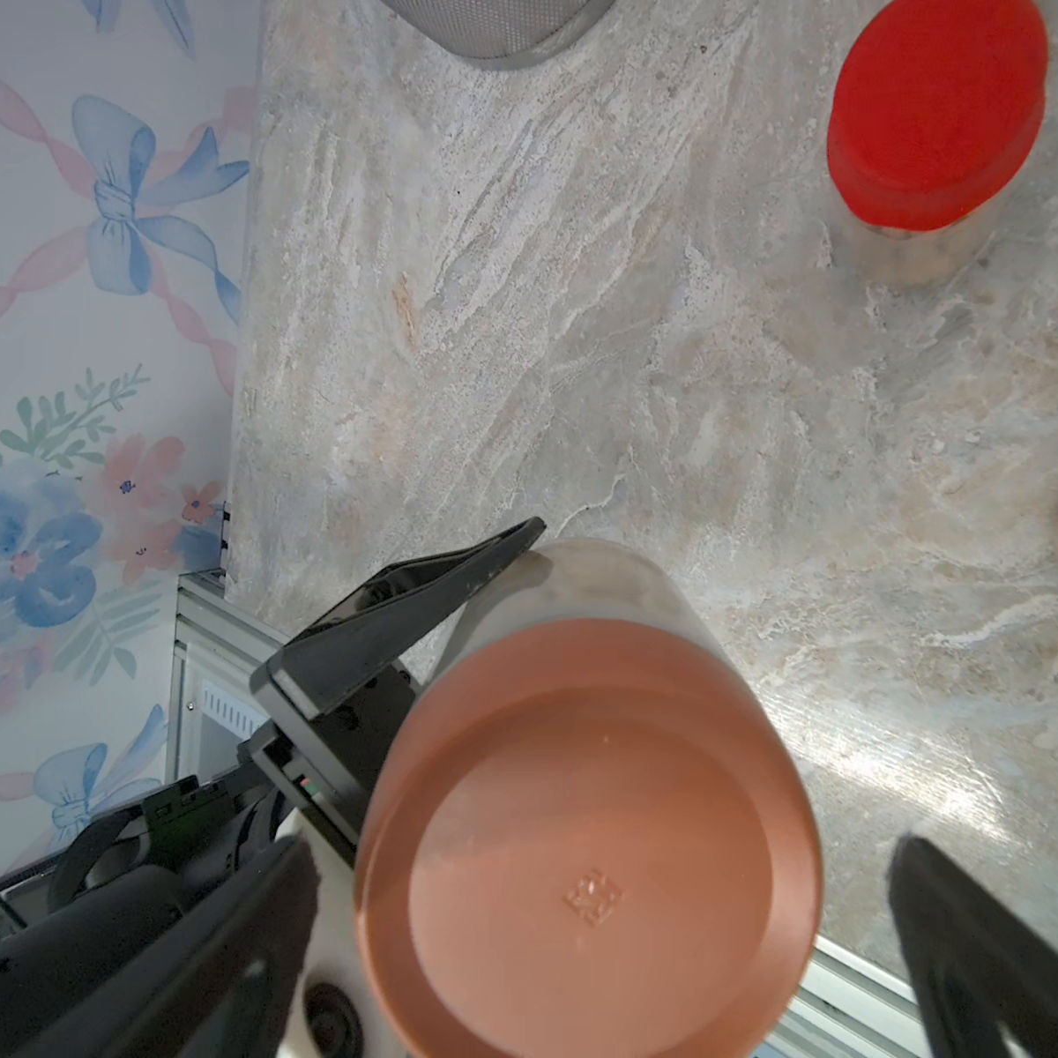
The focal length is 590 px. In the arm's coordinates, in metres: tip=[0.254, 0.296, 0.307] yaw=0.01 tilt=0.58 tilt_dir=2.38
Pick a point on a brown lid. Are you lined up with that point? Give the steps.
Brown lid: pixel (591, 883)
Where the gripper would land: (613, 867)
Error right in the picture: about -0.004 m
Error up in the picture: about -0.004 m
Picture right, in the arm's axes = (cos(yaw), sin(yaw)) = (cos(0.01), sin(0.01)) = (1.000, 0.010)
Picture up, in the arm's axes = (-sin(yaw), cos(yaw)) = (-0.010, 1.000)
Move = error right * picture right + error up * picture up = -0.004 * (1.000, 0.010) + (-0.004) * (-0.010, 1.000) = (-0.004, -0.004) m
Goal = tip + move = (0.254, 0.296) + (-0.004, -0.004) = (0.250, 0.292) m
Length of the move = sqrt((-0.004)^2 + (-0.004)^2) = 0.006 m
Lined up (within 0.02 m)? 0.006 < 0.02, so yes
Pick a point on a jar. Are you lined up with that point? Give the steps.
Jar: pixel (938, 108)
Where the gripper would land: (613, 867)
Error right in the picture: about 0.048 m
Error up in the picture: about 0.180 m
Picture right, in the arm's axes = (cos(yaw), sin(yaw)) = (cos(0.01), sin(0.01)) = (1.000, 0.010)
Picture up, in the arm's axes = (-sin(yaw), cos(yaw)) = (-0.010, 1.000)
Move = error right * picture right + error up * picture up = 0.048 * (1.000, 0.010) + 0.180 * (-0.010, 1.000) = (0.046, 0.180) m
Goal = tip + move = (0.254, 0.296) + (0.046, 0.180) = (0.300, 0.476) m
Length of the move = sqrt(0.046^2 + 0.180^2) = 0.186 m
Lined up (within 0.02 m)? 0.186 >= 0.02, so no
